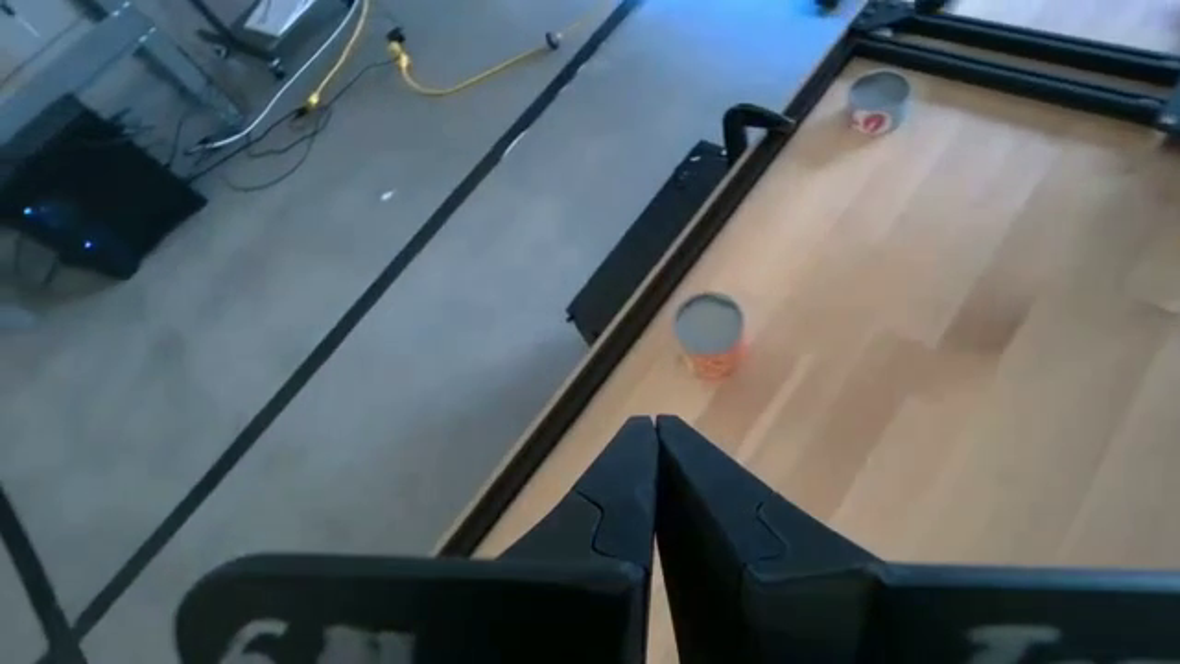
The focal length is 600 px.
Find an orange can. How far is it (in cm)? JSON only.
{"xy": [710, 321], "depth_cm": 54.5}
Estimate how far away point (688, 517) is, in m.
0.08
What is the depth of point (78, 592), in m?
1.78
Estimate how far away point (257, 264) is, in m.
2.27
